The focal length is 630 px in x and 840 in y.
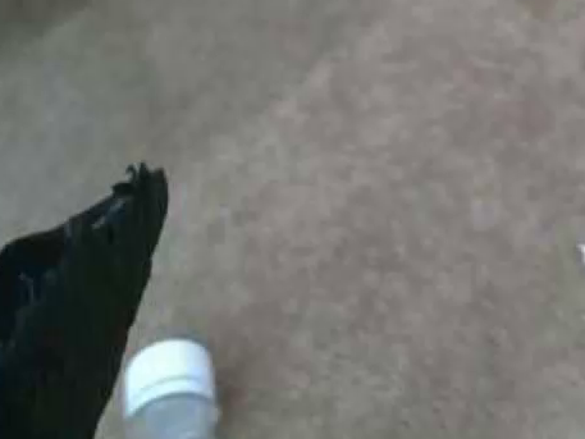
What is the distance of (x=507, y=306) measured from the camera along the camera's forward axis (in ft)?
0.869

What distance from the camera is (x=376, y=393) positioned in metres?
0.254

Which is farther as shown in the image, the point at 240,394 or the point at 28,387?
the point at 240,394

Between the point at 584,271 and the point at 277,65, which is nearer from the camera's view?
the point at 584,271

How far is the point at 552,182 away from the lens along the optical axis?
0.290m

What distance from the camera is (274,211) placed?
29.8 cm

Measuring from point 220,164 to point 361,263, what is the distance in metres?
0.081

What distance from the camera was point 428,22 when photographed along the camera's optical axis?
345 mm

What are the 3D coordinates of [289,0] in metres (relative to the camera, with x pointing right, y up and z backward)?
(0.000, 0.095, -0.360)

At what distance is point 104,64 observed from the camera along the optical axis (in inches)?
13.74

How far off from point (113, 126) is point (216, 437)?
0.458ft

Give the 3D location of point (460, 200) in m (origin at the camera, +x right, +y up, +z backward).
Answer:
(0.081, 0.007, -0.291)

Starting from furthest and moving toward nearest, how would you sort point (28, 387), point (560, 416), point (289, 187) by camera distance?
point (289, 187) → point (560, 416) → point (28, 387)

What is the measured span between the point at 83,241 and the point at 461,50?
27.6cm

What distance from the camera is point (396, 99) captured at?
322 mm

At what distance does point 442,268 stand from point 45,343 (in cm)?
21.4

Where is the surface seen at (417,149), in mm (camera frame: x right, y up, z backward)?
(63, 26, -307)

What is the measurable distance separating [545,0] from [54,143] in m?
0.274

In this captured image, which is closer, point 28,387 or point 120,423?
point 28,387

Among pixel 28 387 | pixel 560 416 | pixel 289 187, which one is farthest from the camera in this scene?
pixel 289 187

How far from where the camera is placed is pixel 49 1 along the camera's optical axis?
1.228ft

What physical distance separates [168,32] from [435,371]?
206mm

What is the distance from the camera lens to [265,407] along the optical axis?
256 millimetres
